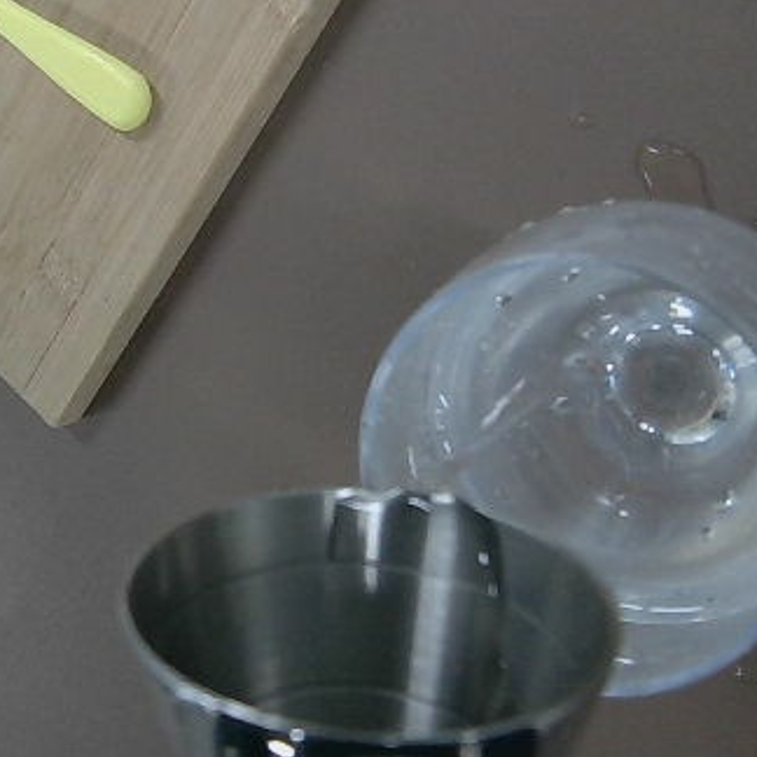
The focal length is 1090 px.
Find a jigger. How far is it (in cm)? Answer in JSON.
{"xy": [367, 664], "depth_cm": 17.8}
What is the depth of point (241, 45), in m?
0.370
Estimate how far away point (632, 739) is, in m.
0.345
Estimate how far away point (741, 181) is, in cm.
31.5
